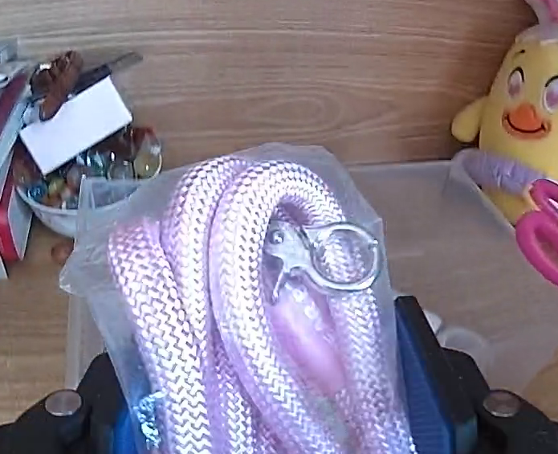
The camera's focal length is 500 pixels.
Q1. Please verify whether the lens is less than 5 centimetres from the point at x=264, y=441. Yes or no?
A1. No

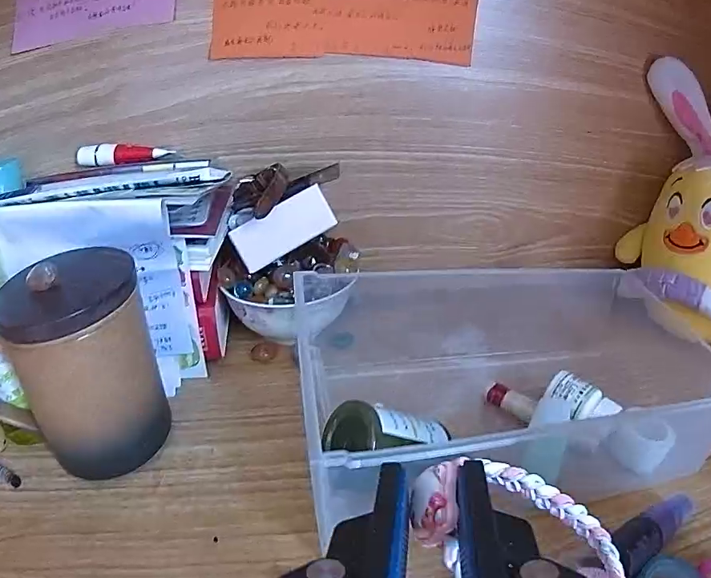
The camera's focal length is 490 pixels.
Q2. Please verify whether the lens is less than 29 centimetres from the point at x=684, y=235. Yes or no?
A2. No

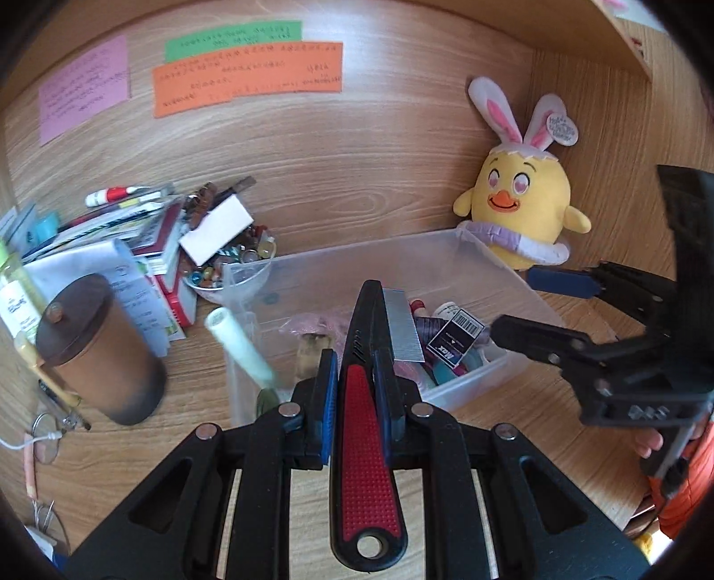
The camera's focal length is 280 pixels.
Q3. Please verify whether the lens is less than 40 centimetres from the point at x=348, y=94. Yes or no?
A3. Yes

